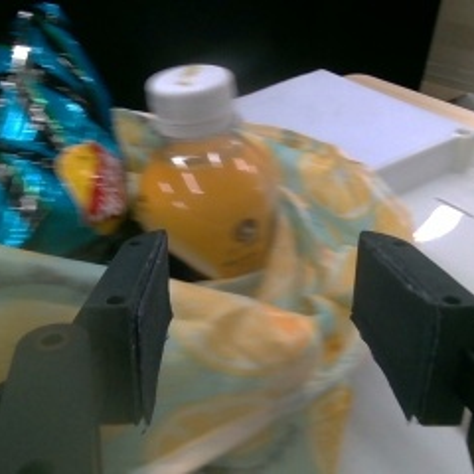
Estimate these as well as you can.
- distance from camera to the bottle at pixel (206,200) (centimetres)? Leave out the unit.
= 15.6
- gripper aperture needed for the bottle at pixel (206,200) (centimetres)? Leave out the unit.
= 4.9
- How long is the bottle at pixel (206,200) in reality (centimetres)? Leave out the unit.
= 7.6
